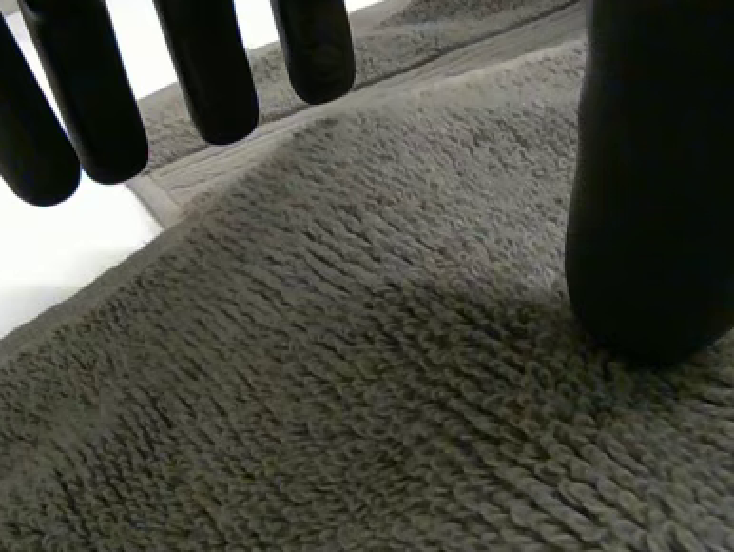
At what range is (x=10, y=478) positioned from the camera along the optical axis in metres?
0.113

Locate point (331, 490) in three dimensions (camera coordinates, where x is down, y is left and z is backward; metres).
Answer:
(0.027, 0.005, -0.096)

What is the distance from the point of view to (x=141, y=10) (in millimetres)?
529

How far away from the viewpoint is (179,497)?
10.0 centimetres

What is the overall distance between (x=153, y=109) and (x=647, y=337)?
22.5cm

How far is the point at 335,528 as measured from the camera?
91 millimetres

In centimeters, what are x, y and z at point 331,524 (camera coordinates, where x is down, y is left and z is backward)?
(3.0, 0.4, -9.2)

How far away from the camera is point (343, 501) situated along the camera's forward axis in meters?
0.094

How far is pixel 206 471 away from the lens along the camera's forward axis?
103 mm

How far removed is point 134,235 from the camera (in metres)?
0.198

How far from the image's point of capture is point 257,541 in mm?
92

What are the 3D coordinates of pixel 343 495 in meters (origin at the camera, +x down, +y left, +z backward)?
(0.028, 0.003, -0.095)

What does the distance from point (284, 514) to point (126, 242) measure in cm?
12.0

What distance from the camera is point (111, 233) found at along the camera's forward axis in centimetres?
20.1

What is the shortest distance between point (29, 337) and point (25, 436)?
3.2 centimetres
